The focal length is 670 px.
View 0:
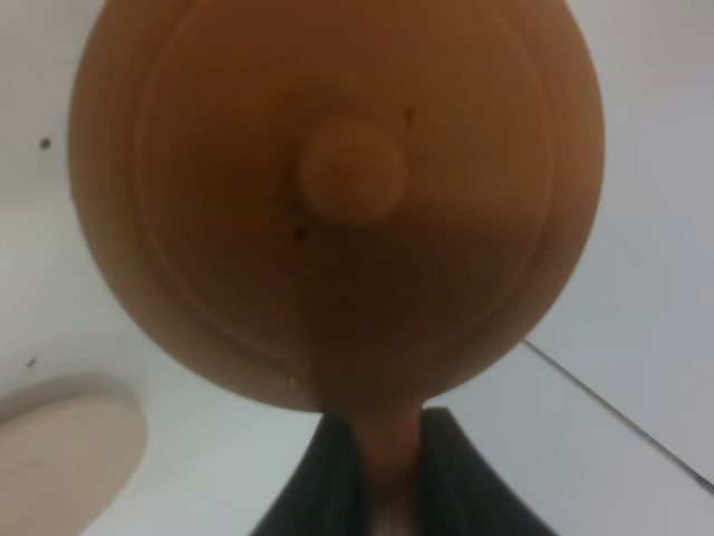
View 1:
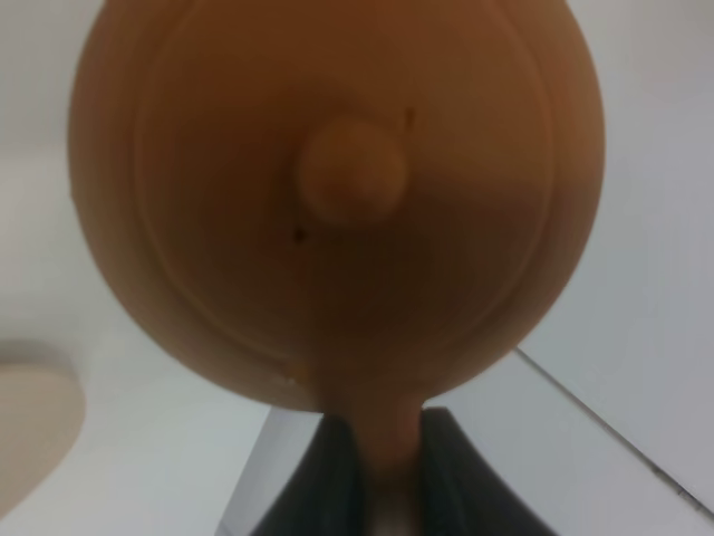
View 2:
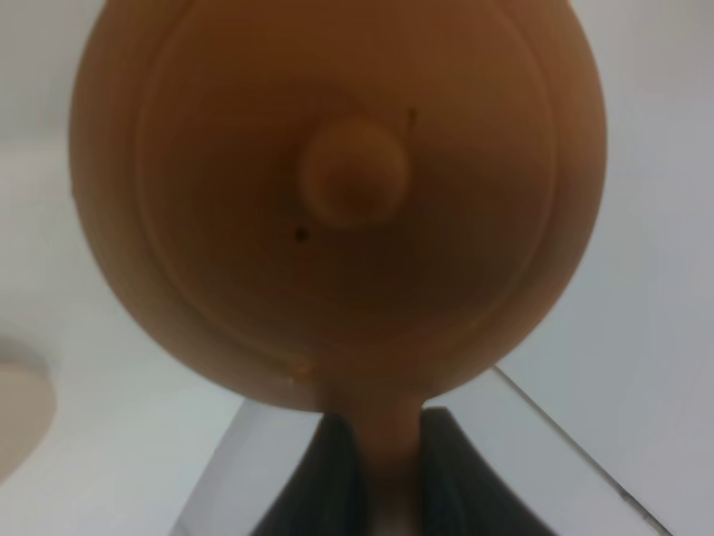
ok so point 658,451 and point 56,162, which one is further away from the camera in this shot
point 658,451

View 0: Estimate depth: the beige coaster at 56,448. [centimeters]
approx. 25.6 cm

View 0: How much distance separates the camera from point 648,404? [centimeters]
approx. 33.6 cm

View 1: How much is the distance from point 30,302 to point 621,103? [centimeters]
approx. 24.7 cm

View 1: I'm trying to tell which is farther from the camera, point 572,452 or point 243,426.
point 243,426

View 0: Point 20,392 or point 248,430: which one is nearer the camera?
point 20,392

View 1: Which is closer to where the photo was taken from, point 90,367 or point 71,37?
point 71,37

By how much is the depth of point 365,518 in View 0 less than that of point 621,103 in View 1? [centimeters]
19.1 cm

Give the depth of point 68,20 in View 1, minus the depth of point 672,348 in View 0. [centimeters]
-15.9 cm

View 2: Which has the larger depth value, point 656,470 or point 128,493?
point 128,493

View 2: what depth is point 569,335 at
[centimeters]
approx. 32.7 cm

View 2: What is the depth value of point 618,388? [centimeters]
approx. 32.2 cm

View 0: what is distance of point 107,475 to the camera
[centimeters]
approx. 29.1 cm

